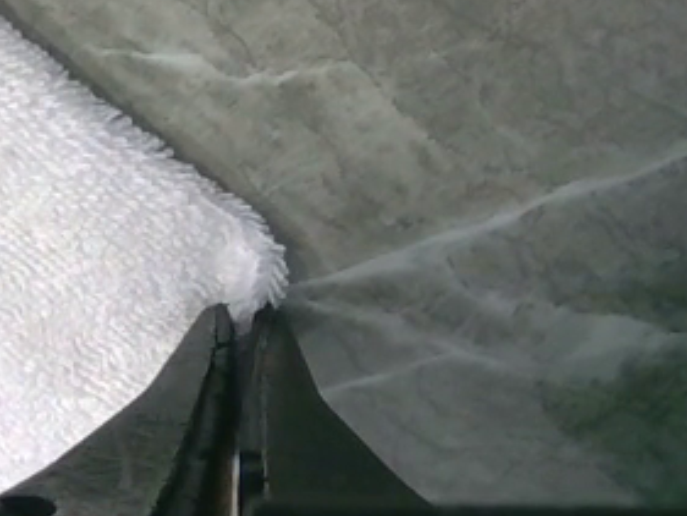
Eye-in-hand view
Q1. What's the depth of the surface at (675, 414) in this frame? Give it in centimetres.
A1. Roughly 15.8 centimetres.

Q2. How far back from the lens is the surface at (685, 348)? Give it in centimetres.
A2. Approximately 15.1 centimetres.

Q3. If I drew a straight line from the surface at (338, 1) to the surface at (297, 62), how long would it be? Give it in centimetres.
A3. ~1.0 centimetres

Q4. Quick one: depth of the surface at (297, 62)? Give it in centimetres.
A4. Depth: 13.0 centimetres.

Q5. So how far away from us is the surface at (101, 118) in this picture? Give it in centimetres.
A5. Somewhere near 13.3 centimetres.

